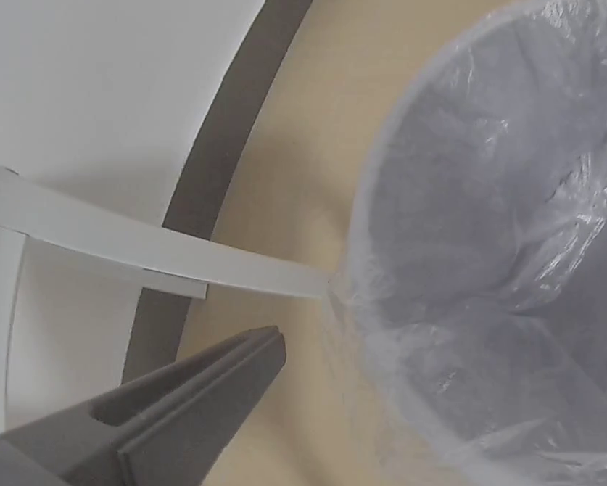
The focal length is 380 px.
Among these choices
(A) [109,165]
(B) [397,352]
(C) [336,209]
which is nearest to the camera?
(B) [397,352]

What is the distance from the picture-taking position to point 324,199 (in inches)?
21.16

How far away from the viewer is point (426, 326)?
15.7 cm

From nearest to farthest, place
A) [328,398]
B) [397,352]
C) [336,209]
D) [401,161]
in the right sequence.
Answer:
[397,352] < [401,161] < [328,398] < [336,209]

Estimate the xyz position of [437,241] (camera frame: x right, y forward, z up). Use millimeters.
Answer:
(71, 197, -1)

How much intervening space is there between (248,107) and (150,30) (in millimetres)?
220

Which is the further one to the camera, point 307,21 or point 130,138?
point 307,21

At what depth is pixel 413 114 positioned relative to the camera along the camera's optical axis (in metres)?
0.179

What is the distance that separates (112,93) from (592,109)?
0.610 metres

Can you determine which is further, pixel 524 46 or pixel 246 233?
pixel 246 233

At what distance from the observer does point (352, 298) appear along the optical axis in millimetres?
166

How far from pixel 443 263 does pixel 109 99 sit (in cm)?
54.9

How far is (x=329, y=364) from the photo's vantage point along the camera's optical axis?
1.557 ft

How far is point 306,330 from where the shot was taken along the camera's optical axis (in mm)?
511

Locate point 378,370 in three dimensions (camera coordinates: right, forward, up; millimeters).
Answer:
(28, 154, -53)

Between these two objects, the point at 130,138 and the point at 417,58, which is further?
the point at 130,138

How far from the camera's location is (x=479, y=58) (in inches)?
6.36

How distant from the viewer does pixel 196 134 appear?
25.49 inches

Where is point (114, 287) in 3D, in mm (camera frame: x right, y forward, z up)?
(-300, 617, -78)

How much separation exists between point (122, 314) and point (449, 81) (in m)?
0.627

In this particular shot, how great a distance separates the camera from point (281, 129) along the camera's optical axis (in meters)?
0.646

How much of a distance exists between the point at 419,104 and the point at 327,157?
380 millimetres

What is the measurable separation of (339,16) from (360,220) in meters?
0.600
